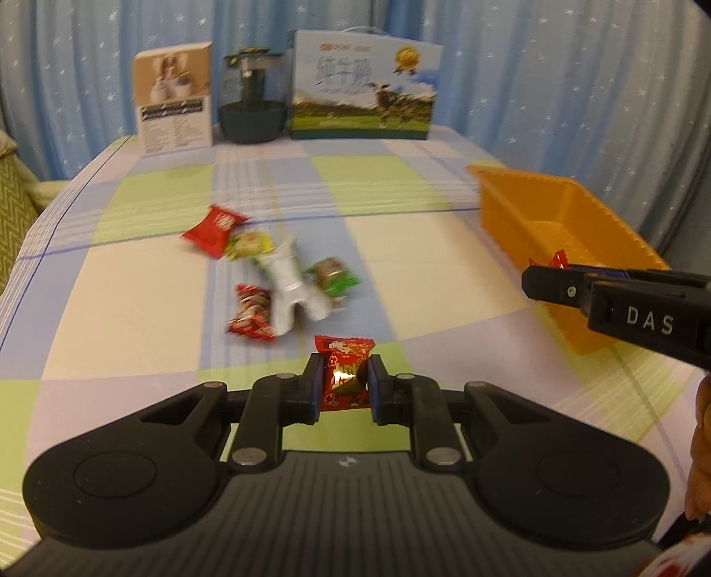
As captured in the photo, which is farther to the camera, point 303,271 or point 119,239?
point 119,239

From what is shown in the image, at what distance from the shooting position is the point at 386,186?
435mm

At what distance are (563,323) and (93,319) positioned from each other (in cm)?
41.9

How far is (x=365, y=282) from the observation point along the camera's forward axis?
29.3 cm

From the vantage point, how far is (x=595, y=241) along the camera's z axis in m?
0.365

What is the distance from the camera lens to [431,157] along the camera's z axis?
545 millimetres

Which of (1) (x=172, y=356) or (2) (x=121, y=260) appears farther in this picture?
(2) (x=121, y=260)

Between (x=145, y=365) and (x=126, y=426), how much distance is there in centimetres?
17.4

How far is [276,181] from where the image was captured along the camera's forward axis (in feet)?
1.369

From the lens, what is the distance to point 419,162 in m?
0.517

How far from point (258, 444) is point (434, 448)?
0.038 metres

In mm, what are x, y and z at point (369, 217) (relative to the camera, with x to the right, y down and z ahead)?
(24, -73, 371)

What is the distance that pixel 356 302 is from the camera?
27.4 cm

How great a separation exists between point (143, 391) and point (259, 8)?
2.759ft

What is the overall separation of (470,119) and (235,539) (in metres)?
0.924

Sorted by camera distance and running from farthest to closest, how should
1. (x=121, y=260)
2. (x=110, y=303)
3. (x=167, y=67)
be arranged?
(x=167, y=67), (x=121, y=260), (x=110, y=303)

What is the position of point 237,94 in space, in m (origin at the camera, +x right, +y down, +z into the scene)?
(-0.187, -0.319, 0.481)

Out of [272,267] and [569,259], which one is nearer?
[272,267]

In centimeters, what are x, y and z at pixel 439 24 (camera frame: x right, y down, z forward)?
(21.4, -60.1, 58.3)

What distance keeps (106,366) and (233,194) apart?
25.3 centimetres

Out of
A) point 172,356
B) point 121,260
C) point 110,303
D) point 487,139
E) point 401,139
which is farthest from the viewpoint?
point 487,139

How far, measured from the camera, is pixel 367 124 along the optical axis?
0.565 metres

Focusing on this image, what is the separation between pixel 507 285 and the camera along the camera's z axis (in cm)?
30.8
